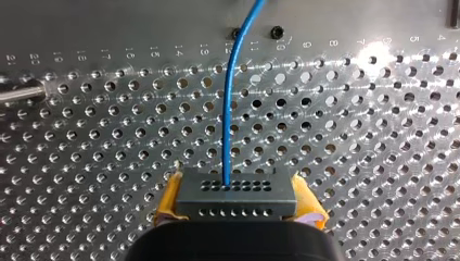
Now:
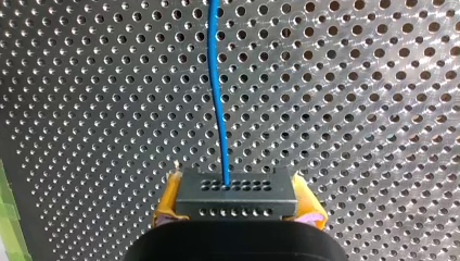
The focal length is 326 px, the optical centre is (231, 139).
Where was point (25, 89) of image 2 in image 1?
out of view
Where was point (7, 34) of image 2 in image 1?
out of view
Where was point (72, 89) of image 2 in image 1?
out of view
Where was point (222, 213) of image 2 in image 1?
moved
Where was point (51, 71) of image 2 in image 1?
out of view
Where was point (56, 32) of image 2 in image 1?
out of view
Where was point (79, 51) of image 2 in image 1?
out of view
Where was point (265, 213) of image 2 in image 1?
moved
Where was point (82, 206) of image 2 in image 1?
out of view
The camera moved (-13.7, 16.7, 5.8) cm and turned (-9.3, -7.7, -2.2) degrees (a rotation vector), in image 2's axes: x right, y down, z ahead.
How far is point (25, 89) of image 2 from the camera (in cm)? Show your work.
Match in image 1: out of view, so can't triangulate
Estimated depth ≈ 37.4 cm
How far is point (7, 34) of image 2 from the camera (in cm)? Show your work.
Match in image 1: out of view, so can't triangulate
Estimated depth ≈ 34.9 cm
